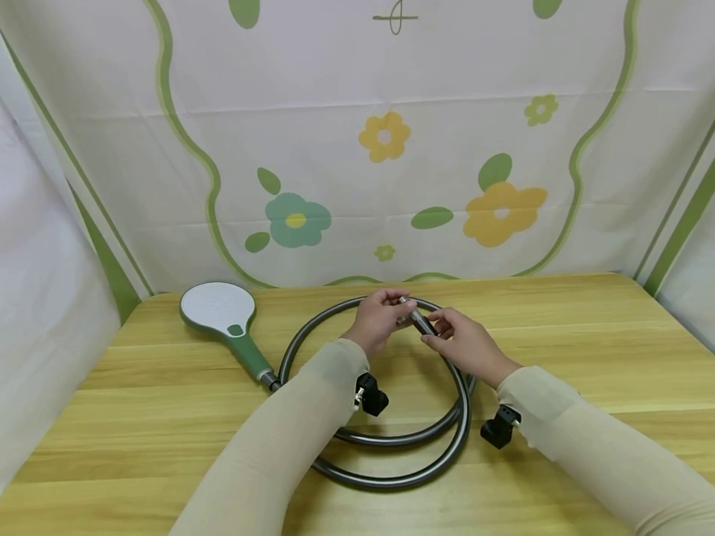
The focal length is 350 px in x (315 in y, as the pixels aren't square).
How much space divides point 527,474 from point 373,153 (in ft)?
1.743

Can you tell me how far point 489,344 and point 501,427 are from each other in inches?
4.12

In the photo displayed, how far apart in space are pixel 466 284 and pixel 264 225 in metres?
0.420

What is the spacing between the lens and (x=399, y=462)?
1.403 ft

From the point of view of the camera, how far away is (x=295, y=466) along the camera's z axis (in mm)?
308

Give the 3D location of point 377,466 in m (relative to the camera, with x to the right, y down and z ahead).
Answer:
(0.025, 0.271, 0.424)

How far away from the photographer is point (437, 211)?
2.069 feet

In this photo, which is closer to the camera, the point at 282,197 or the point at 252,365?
the point at 252,365

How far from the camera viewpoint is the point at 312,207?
623 mm

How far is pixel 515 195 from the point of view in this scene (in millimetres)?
617

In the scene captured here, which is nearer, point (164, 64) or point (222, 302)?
point (164, 64)

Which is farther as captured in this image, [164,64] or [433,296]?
[433,296]

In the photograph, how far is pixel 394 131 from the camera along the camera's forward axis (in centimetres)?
53.3

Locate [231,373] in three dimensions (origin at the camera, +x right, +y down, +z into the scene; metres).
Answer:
(-0.202, 0.188, 0.557)

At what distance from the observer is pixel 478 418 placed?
1.580ft

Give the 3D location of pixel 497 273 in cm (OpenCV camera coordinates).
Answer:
(29.3, 1.3, 72.1)

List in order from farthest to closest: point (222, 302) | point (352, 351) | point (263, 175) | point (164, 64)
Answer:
1. point (222, 302)
2. point (263, 175)
3. point (164, 64)
4. point (352, 351)

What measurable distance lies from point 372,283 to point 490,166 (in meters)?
0.326

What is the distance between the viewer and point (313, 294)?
27.76 inches

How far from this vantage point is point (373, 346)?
43.8 centimetres

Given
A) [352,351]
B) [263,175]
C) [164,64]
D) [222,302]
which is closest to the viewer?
[352,351]

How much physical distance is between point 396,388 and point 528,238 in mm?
414

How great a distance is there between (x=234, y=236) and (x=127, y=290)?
0.244 m
